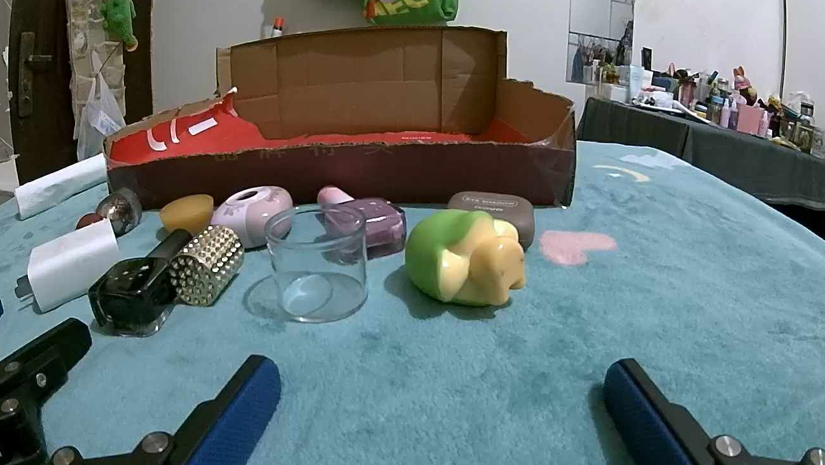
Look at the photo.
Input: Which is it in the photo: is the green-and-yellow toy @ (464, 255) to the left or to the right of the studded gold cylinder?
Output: Right.
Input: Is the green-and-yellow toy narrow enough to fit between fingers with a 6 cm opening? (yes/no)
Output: Yes.
